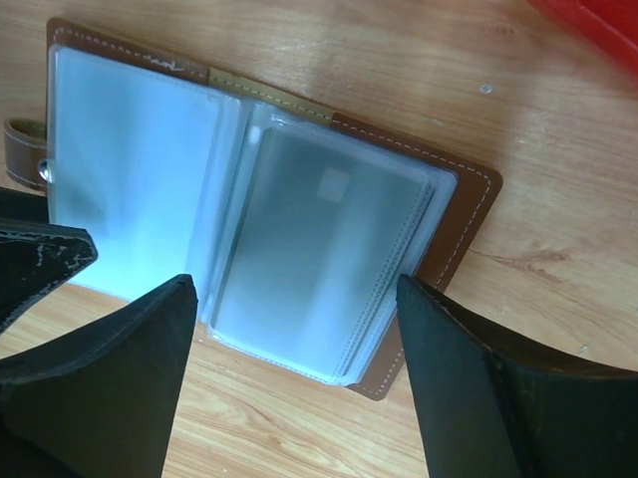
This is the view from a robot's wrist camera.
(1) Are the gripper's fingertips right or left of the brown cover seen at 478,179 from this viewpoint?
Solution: left
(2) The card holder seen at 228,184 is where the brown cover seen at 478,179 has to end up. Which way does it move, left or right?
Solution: left
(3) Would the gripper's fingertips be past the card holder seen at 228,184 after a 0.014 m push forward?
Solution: no
